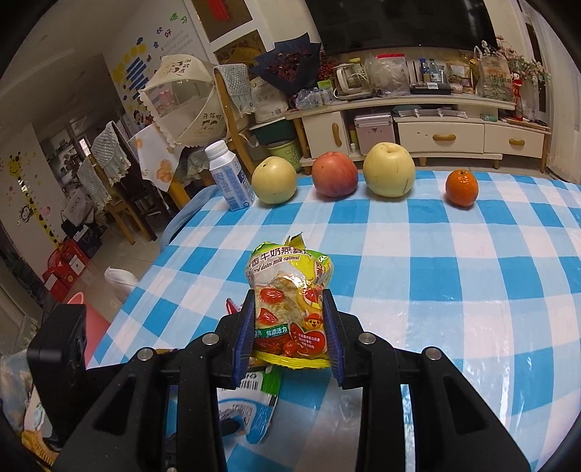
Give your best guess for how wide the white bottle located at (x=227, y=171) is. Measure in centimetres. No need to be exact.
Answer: To fit around the white bottle located at (x=227, y=171), the fingers should spread 5 centimetres.
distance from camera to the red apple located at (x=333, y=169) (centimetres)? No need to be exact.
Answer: The red apple located at (x=333, y=169) has a depth from the camera of 32 centimetres.
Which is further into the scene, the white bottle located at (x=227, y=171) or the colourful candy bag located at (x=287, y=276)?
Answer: Measured from the camera, the farther of the white bottle located at (x=227, y=171) and the colourful candy bag located at (x=287, y=276) is the white bottle.
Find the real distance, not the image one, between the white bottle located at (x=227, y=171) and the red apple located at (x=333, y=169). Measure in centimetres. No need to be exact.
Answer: Going straight from the white bottle located at (x=227, y=171) to the red apple located at (x=333, y=169) covers 19 centimetres.
